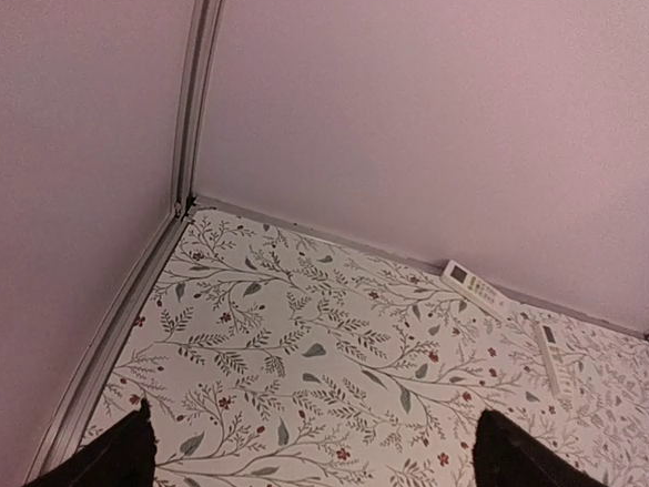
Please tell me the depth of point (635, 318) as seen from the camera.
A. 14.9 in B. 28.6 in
B

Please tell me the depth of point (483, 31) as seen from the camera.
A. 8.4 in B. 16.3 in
B

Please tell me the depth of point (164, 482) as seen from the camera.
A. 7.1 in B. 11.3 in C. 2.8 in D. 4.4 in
B

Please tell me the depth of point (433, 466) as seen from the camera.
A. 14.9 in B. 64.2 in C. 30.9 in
A

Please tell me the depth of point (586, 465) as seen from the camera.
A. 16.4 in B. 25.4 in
A

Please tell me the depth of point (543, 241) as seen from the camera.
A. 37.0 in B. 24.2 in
B

